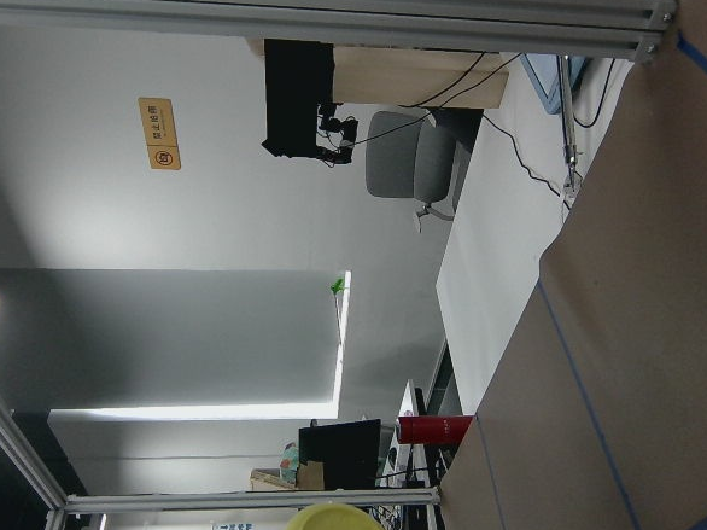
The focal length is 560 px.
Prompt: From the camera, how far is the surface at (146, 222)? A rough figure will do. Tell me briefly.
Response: Looks like 3.1 meters.

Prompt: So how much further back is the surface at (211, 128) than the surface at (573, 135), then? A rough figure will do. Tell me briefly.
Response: Roughly 1.8 meters.

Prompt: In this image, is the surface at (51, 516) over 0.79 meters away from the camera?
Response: Yes.

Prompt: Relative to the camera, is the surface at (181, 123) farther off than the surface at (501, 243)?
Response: Yes.

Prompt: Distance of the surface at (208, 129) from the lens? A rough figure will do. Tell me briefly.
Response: 2.7 meters.

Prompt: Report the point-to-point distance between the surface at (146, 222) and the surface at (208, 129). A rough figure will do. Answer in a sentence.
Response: It comes to 0.7 meters.

